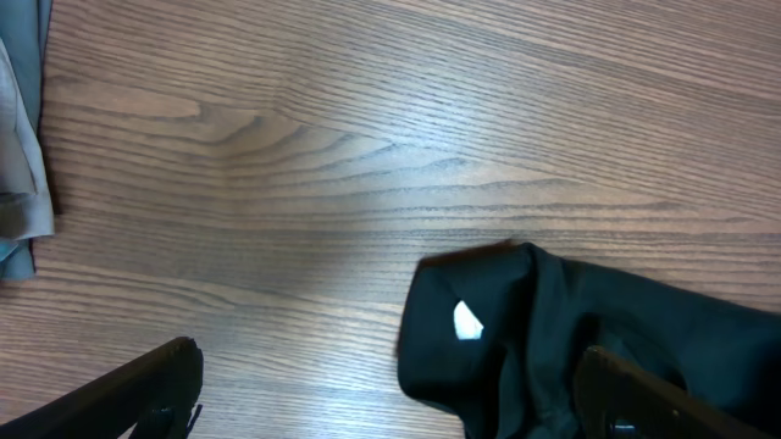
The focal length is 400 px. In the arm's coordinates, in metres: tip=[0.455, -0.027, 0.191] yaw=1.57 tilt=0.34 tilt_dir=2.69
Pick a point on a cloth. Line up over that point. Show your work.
Cloth: at (26, 66)
Going straight down, the gripper lands at: (349, 227)
Offset right in the picture ~ -0.197 m
Offset up in the picture ~ 0.103 m
Picture right, in the arm's axes = (cos(yaw), sin(yaw)) = (cos(1.57), sin(1.57)) = (0.001, 1.000)
Picture up, in the arm's axes = (-sin(yaw), cos(yaw)) = (-1.000, 0.001)
Move = offset right * picture right + offset up * picture up = -0.197 * (0.001, 1.000) + 0.103 * (-1.000, 0.001) = (-0.103, -0.197) m
Goal = tip + move = (0.455, -0.027) + (-0.103, -0.197) = (0.352, -0.224) m
Length of the move = sqrt((-0.103)**2 + (-0.197)**2) = 0.222 m
Lined up before the move (within 0.02 m)? 0.222 >= 0.02, so no
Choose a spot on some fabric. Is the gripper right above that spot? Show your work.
Fabric: at (554, 305)
Going straight down, the gripper lands at: (349, 227)
Offset right in the picture ~ 0.161 m
Offset up in the picture ~ -0.063 m
Picture right, in the arm's axes = (cos(yaw), sin(yaw)) = (cos(1.57), sin(1.57)) = (0.001, 1.000)
Picture up, in the arm's axes = (-sin(yaw), cos(yaw)) = (-1.000, 0.001)
Move = offset right * picture right + offset up * picture up = 0.161 * (0.001, 1.000) + (-0.063) * (-1.000, 0.001) = (0.063, 0.161) m
Goal = tip + move = (0.455, -0.027) + (0.063, 0.161) = (0.518, 0.134) m
Length of the move = sqrt(0.063**2 + 0.161**2) = 0.173 m
Lined up (within 0.02 m)? 0.173 >= 0.02, so no
